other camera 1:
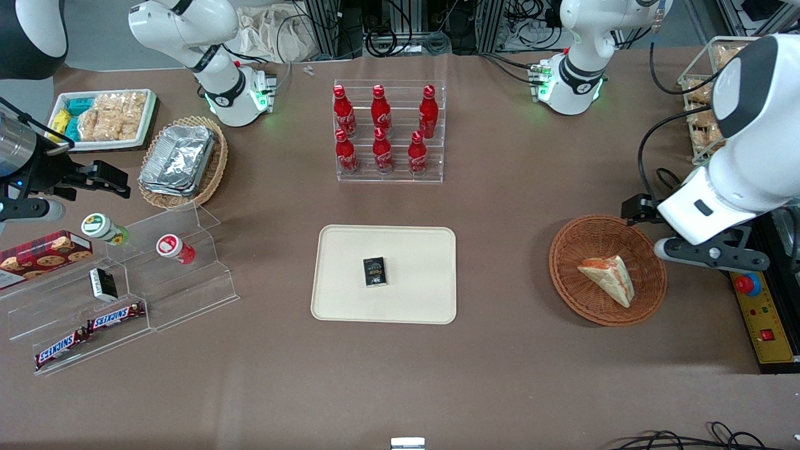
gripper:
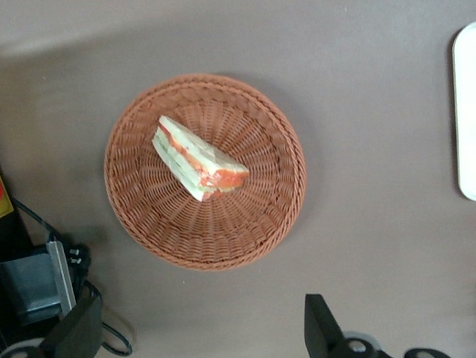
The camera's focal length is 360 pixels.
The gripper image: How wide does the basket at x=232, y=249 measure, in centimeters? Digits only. 28.9
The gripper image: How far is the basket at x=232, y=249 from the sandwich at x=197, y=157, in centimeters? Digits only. 17.4
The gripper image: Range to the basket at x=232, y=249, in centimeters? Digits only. 54.7
